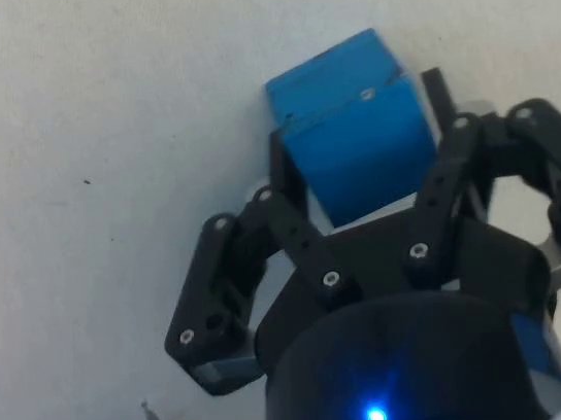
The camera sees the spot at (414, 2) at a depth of 25.1 cm.
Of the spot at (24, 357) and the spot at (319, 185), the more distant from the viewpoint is the spot at (24, 357).
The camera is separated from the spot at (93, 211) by 28.6 cm.
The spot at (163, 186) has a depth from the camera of 28.3 cm.
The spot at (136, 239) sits 29.8 cm from the camera.
